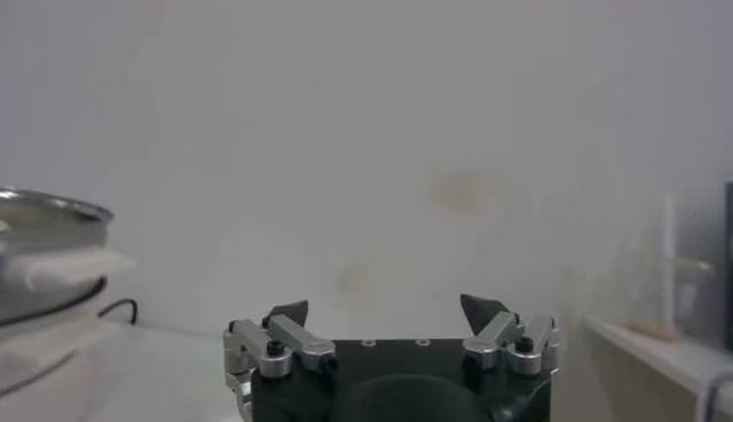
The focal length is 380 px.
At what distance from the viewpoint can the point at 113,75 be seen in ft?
2.107

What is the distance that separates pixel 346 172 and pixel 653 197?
50.9cm

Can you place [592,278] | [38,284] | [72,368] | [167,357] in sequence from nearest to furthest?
[38,284] → [72,368] → [167,357] → [592,278]

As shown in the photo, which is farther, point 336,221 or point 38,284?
point 336,221

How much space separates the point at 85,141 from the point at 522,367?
76.8 cm

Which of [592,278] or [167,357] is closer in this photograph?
[167,357]

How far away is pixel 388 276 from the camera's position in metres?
0.638

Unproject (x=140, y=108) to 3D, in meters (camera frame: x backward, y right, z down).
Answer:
(-0.645, -0.395, -0.189)

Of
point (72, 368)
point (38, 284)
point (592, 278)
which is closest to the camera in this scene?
point (38, 284)

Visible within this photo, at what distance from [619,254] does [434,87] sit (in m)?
0.414

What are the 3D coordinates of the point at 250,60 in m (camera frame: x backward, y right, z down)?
(-0.622, -0.198, -0.261)

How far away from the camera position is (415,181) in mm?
626

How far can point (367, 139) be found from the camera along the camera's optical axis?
62.3cm

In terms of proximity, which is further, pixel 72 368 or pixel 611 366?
pixel 611 366

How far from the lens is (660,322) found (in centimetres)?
54.6

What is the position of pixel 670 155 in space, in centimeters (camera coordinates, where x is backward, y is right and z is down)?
(-61.2, 49.4, -10.3)

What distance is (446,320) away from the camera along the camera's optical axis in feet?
2.105

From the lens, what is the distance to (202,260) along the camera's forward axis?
2.103 feet

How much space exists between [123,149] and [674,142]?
92.6 cm

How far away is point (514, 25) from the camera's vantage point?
0.604m

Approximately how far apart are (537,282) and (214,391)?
0.520 m

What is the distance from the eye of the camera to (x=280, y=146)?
62.8 centimetres

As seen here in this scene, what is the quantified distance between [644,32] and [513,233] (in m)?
0.380
